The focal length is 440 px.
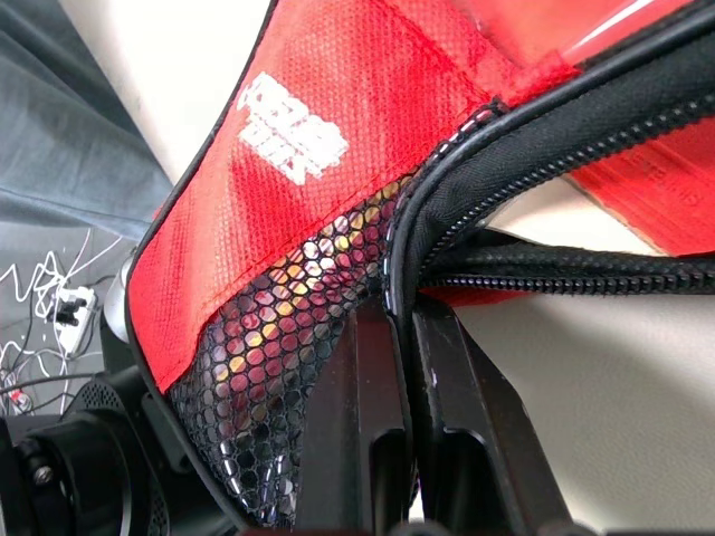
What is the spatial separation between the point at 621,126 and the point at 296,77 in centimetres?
6.8

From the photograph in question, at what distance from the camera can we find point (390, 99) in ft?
0.302

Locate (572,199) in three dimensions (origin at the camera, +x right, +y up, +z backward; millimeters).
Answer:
(53, 16, -105)

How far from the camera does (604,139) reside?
0.066m

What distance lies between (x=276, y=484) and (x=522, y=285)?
71mm

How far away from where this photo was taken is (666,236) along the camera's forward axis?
0.095 metres

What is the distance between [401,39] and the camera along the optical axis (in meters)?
0.090

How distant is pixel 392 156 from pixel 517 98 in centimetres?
2.6

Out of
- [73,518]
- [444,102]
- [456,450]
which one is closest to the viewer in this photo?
[456,450]

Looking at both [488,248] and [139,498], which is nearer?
[488,248]

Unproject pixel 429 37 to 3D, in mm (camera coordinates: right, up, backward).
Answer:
(16, 47, -89)

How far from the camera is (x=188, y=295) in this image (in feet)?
0.404

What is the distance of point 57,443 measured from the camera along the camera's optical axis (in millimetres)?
155

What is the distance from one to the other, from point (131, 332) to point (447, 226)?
0.122 meters

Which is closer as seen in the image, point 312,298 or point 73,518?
point 312,298

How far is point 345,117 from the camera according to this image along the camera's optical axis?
0.096m

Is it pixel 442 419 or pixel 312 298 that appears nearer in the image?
pixel 442 419

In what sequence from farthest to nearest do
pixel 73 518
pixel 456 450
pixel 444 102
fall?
pixel 73 518, pixel 444 102, pixel 456 450

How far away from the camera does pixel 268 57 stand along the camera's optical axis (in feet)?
0.352

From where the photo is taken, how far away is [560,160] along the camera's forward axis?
2.75 inches

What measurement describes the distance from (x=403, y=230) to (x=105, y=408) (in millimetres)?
156

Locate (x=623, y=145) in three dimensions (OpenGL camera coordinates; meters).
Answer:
(0.041, 0.018, -0.066)
